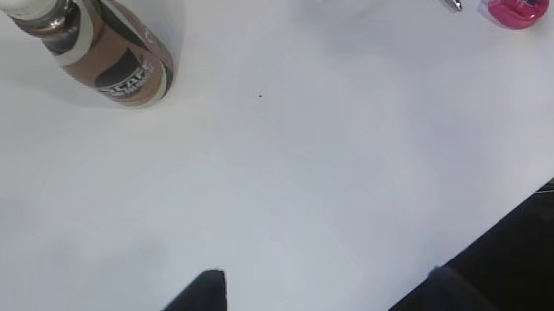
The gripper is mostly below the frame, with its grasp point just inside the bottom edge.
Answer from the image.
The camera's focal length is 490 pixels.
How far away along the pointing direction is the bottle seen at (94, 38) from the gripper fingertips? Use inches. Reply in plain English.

Moving straight along its axis, the tool tip reaches the level of the bottle seen at (94, 38) after 7.3 inches.

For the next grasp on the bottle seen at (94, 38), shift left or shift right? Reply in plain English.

In the photo, the bottle seen at (94, 38) is found to the left of the gripper.

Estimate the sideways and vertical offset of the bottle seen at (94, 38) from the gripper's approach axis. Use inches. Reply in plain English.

To line the gripper up with the bottle seen at (94, 38) in its own frame, it should move 5.1 inches to the left and 1.8 inches up.

